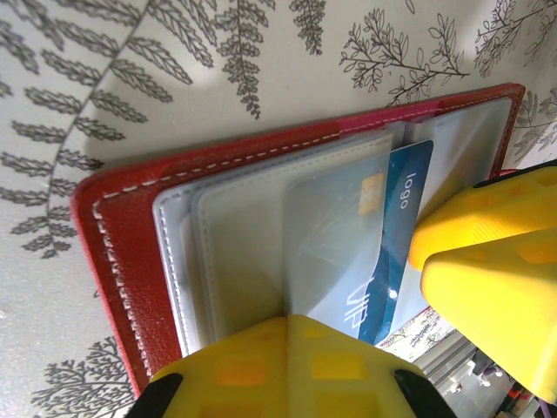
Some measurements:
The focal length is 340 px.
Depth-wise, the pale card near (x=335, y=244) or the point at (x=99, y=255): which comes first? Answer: The point at (x=99, y=255) is in front.
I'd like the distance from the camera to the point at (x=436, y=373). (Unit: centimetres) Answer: 27cm from the camera.
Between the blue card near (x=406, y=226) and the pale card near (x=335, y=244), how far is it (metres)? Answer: approx 0.03m
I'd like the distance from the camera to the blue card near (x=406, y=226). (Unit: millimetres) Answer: 112mm or so.
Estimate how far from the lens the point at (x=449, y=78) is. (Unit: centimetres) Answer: It's about 11cm away.
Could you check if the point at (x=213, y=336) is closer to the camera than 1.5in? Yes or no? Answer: No.
